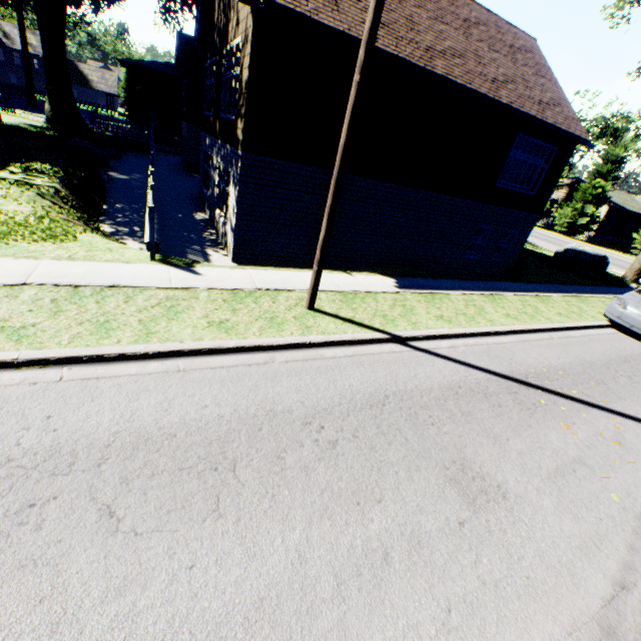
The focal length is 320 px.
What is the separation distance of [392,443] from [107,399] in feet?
11.7

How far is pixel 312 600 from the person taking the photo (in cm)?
256

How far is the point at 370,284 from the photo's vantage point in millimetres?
9008

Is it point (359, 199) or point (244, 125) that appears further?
point (359, 199)

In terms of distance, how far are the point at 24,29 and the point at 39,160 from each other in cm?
3629

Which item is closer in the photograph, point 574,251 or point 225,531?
point 225,531

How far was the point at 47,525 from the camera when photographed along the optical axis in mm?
2623

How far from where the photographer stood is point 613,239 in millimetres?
42656

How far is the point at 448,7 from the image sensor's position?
13.0 meters

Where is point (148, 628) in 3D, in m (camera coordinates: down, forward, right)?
(2.14, 2.23, -1.19)

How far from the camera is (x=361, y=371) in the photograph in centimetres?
548

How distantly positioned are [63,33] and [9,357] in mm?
34674

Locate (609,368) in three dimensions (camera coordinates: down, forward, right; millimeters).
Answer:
(1160, 7812, 7043)

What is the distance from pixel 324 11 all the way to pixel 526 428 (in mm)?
11258

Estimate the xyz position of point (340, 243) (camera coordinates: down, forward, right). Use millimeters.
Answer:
(-2994, 12523, 763)

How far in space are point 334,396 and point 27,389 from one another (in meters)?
3.77

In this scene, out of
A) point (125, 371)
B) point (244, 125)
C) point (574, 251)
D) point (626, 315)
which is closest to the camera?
point (125, 371)

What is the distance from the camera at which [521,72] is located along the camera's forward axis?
14039 mm

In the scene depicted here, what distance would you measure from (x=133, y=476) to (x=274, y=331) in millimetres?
3143

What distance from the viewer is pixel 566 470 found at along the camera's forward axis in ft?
14.6

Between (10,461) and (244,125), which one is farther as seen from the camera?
(244,125)

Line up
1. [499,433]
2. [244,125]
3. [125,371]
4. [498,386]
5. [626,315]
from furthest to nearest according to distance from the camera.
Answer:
[626,315] > [244,125] > [498,386] > [499,433] > [125,371]

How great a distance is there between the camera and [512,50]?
47.8ft
